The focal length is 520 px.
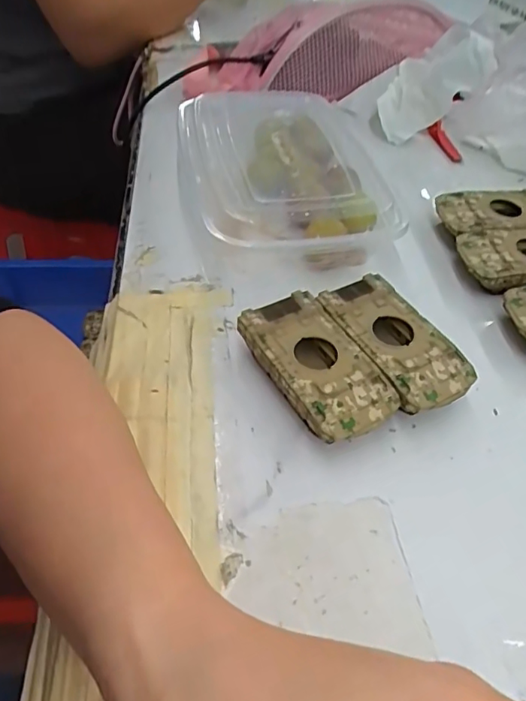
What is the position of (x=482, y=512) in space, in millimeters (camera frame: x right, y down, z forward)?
(111, 83, 264)

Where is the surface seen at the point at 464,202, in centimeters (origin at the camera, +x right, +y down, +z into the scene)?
(15.7, -11.6, 40.8)

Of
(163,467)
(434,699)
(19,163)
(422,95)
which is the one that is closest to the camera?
(434,699)

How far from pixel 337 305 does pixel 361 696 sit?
8.93 inches

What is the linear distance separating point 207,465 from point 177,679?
14.5 centimetres

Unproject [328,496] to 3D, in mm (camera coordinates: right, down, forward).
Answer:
(33, 74, 262)

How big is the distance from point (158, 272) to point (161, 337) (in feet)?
0.217

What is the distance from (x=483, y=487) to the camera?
0.894 feet

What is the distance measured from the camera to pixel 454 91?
0.477m

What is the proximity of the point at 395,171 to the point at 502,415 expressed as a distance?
0.941 ft

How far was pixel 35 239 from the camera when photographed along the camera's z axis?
3.101 feet

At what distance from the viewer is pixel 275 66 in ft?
1.696

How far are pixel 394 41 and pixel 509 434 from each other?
0.516 metres

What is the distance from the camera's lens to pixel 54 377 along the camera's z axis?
242mm

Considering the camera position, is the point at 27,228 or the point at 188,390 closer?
the point at 188,390

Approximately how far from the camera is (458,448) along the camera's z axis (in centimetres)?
28.5

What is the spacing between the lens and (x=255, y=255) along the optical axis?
1.200 ft

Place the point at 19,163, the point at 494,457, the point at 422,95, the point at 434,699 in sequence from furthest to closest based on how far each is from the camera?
the point at 19,163, the point at 422,95, the point at 494,457, the point at 434,699

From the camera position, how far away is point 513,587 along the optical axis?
0.799 ft

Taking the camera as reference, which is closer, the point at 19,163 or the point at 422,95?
the point at 422,95

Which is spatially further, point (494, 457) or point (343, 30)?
point (343, 30)

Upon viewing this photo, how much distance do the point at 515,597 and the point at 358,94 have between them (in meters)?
0.485

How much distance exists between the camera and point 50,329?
269 millimetres
